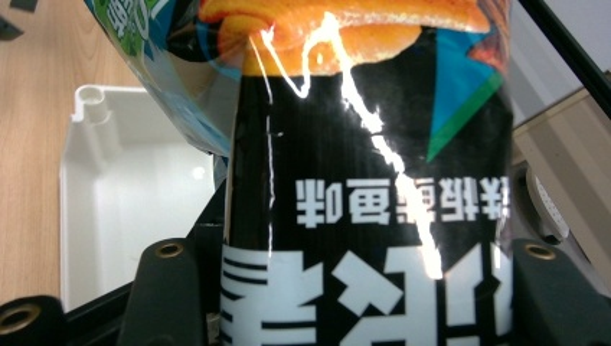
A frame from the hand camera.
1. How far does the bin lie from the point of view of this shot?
285 millimeters
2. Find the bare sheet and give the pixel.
can't see any bare sheet
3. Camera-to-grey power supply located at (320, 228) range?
not in frame
